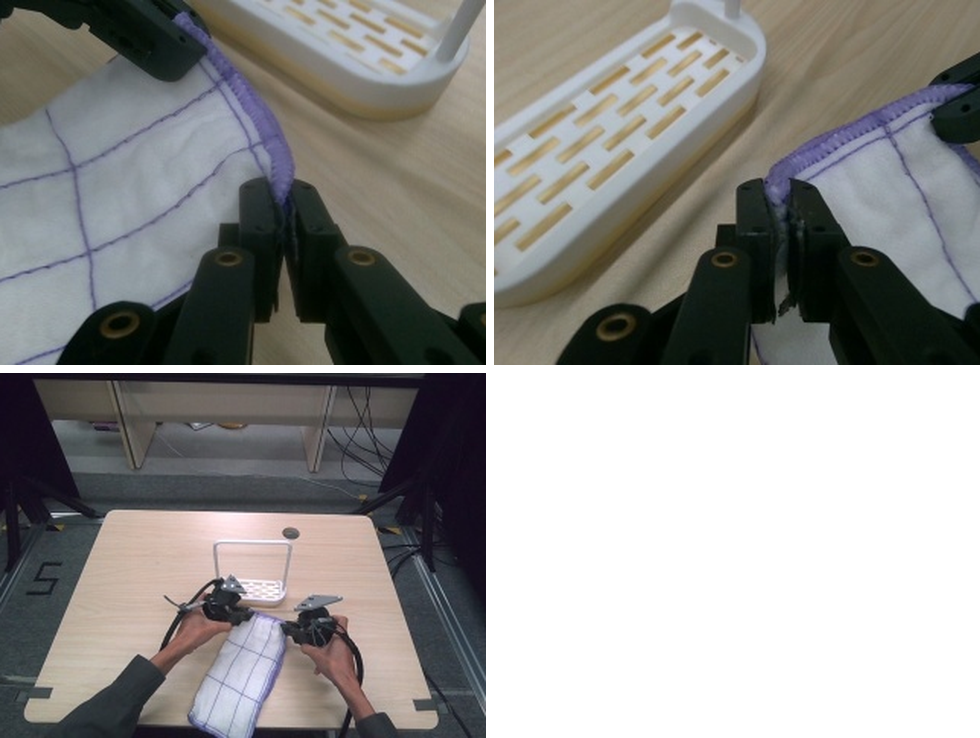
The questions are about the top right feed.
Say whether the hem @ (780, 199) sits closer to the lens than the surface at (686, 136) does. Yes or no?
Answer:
Yes.
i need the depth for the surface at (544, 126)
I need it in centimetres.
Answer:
About 14.1 cm.
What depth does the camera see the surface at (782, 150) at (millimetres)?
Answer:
About 158 mm.
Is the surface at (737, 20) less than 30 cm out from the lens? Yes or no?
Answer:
Yes.
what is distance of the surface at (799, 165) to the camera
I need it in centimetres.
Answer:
About 11.2 cm.
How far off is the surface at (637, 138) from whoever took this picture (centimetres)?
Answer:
About 14.1 cm.
